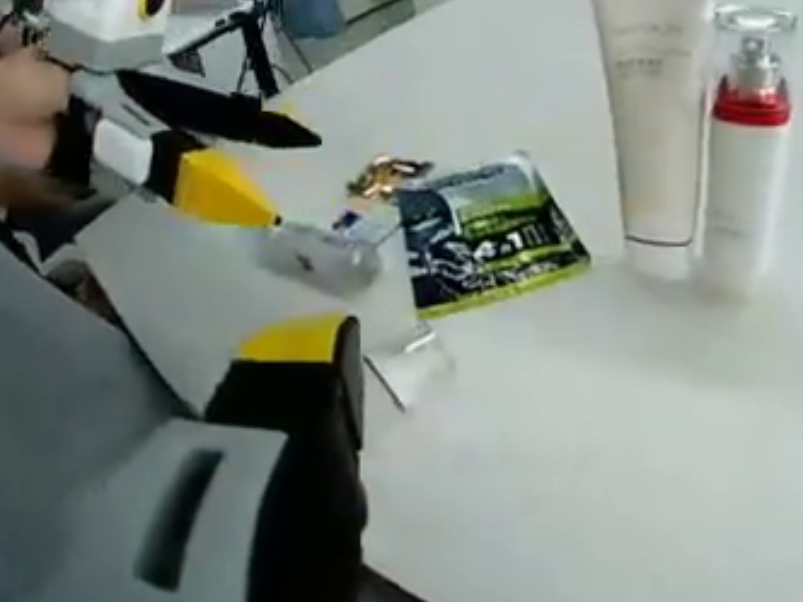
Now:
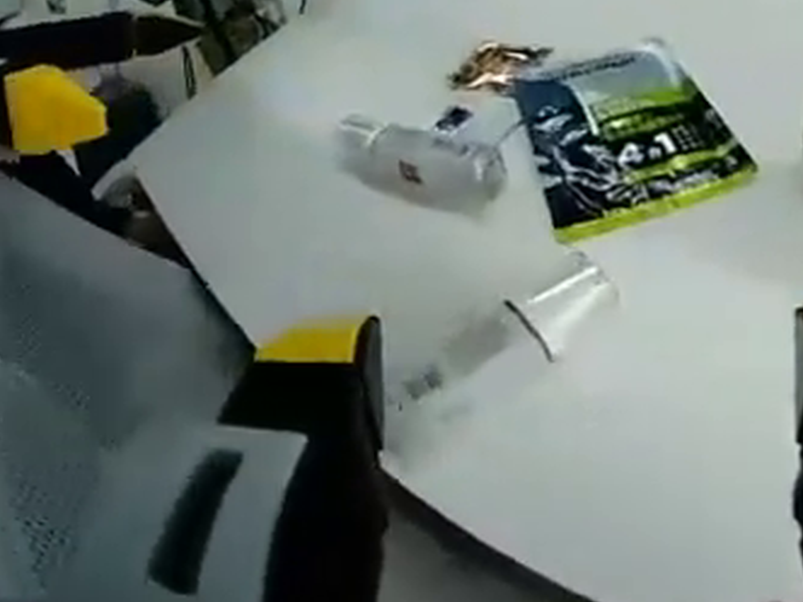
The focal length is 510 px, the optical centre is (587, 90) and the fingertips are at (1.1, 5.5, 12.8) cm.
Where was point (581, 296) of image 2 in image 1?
[428, 360]
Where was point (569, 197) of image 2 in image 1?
[431, 284]
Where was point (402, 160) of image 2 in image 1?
[299, 252]
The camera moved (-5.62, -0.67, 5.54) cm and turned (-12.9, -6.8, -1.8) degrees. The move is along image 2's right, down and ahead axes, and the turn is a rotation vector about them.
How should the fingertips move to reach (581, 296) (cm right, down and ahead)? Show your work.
Match in image 1: (428, 360)
Lens distortion: too large to triangulate
Depth by eye: about 21.5 cm
Right of the camera: about -0.3 cm
Down from the camera: about 9.2 cm
From the fingertips = (right, down, depth) - fingertips = (-0.3, 9.2, 21.5) - (1.1, 5.5, 12.8) = (-1.4, 3.7, 8.7) cm
Between the fingers? no
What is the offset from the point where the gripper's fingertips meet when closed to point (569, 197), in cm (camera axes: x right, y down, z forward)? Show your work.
Match in image 1: (431, 284)
Lens distortion: too large to triangulate
Depth by eye: about 28.0 cm
Right of the camera = (x - centre x) * depth / focal length = (569 - 587) * 28.0 / 510 = -1.0 cm
Down from the camera = (y - centre y) * depth / focal length = (197 - 90) * 28.0 / 510 = 5.9 cm
From the fingertips = (right, down, depth) - fingertips = (-1.0, 5.9, 28.0) - (1.1, 5.5, 12.8) = (-2.1, 0.4, 15.2) cm
Between the fingers? no
